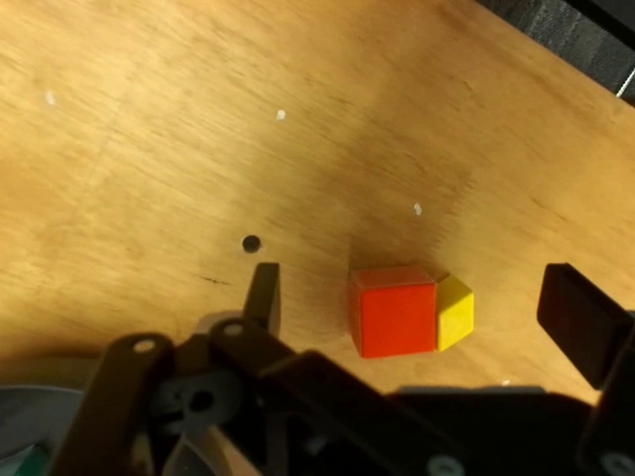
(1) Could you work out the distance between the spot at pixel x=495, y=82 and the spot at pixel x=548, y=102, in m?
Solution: around 0.031 m
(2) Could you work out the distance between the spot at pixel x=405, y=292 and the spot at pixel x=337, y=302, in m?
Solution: around 0.043 m
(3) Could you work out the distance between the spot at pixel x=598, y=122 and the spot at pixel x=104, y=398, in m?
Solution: around 0.257 m
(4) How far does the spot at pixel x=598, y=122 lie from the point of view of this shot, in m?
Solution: around 0.246 m
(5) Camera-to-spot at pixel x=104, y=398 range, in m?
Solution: around 0.090 m
